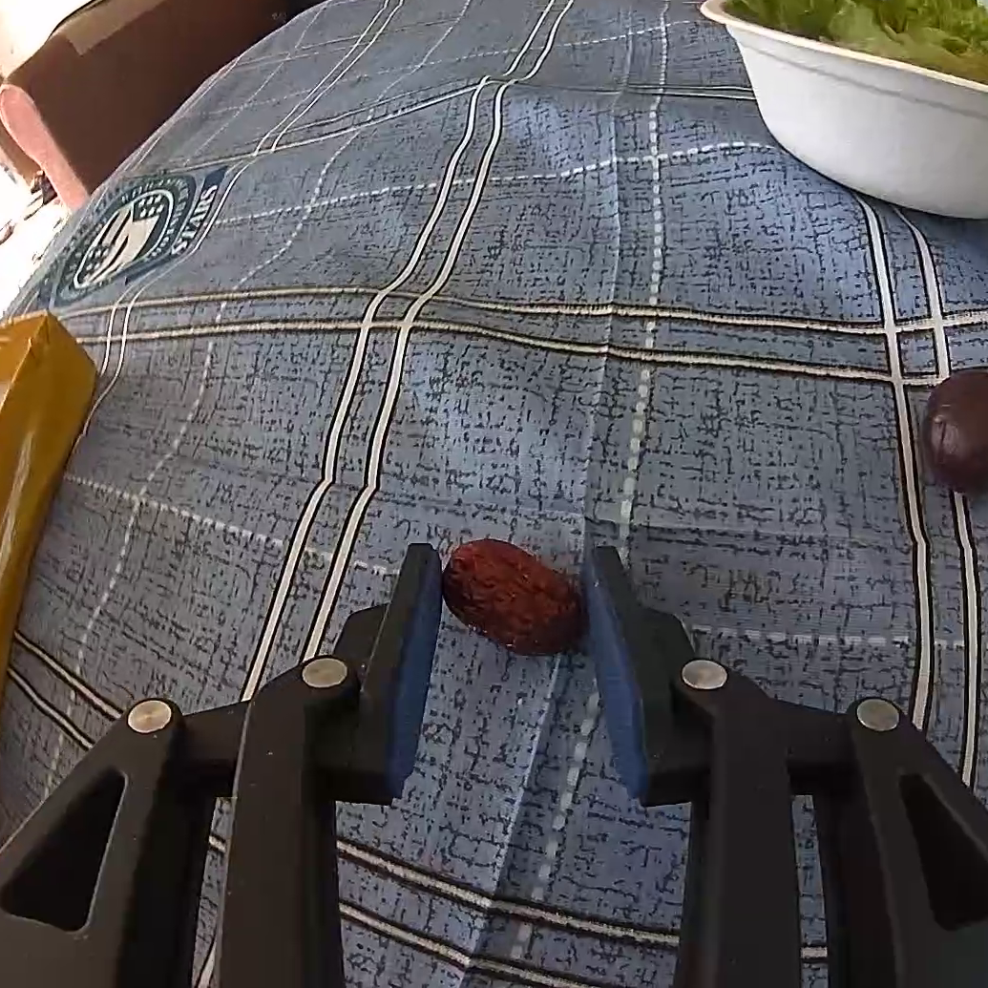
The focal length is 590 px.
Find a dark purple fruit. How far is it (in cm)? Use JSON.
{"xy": [972, 429], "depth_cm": 10.1}
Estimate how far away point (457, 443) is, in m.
0.15
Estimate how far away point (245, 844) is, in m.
0.04
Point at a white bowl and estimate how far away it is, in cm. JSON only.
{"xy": [896, 142], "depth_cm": 12.2}
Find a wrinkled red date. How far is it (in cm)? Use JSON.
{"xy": [512, 607], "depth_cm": 11.3}
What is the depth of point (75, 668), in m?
0.14
